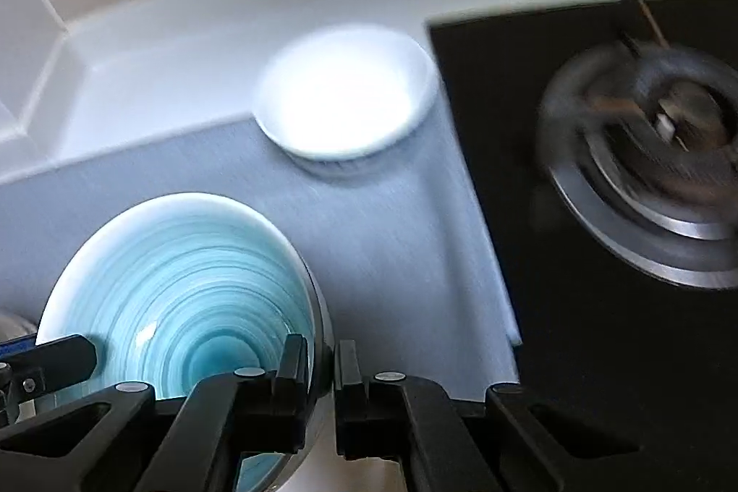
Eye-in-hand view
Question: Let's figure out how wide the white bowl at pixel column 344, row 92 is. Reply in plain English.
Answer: In reality, the white bowl at pixel column 344, row 92 is 11.7cm wide.

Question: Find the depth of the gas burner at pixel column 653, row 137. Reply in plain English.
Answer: In camera coordinates, the gas burner at pixel column 653, row 137 has a depth of 27.7cm.

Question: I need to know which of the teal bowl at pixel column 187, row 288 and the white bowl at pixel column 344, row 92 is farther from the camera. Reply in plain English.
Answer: When the teal bowl at pixel column 187, row 288 and the white bowl at pixel column 344, row 92 are compared by camera distance, the farther is the white bowl.

